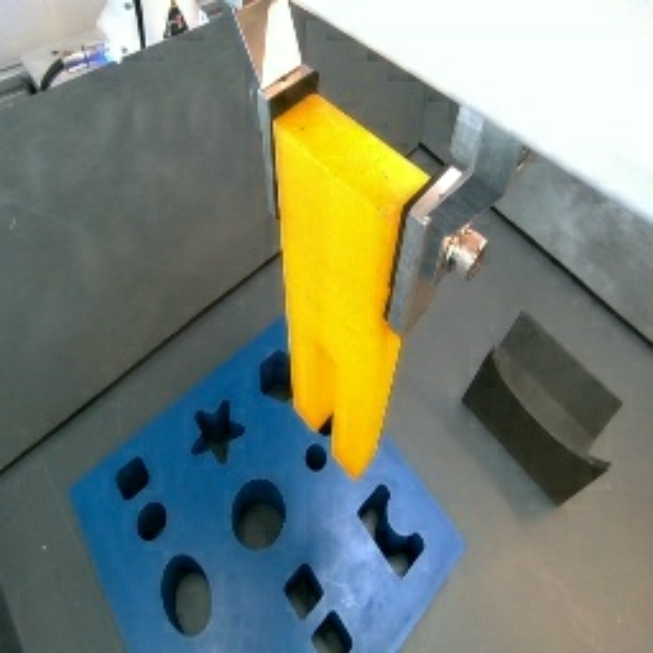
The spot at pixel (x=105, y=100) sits 38cm from the camera.
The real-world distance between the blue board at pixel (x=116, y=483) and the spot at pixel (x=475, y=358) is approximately 38cm.
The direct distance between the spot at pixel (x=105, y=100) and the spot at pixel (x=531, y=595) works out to 52cm.
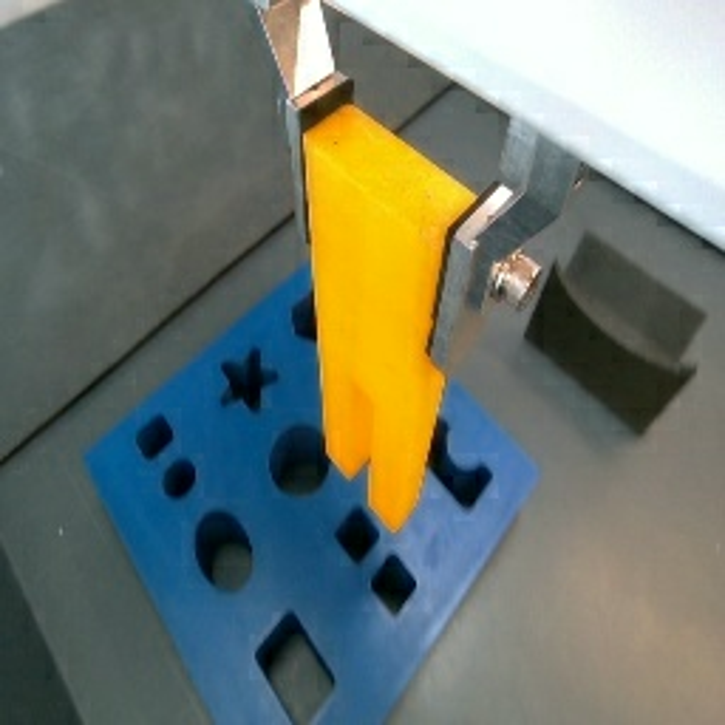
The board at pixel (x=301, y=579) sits 27cm from the camera.
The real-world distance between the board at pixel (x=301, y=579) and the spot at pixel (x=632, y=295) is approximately 37cm.
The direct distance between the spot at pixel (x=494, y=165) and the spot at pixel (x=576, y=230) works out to 11cm.
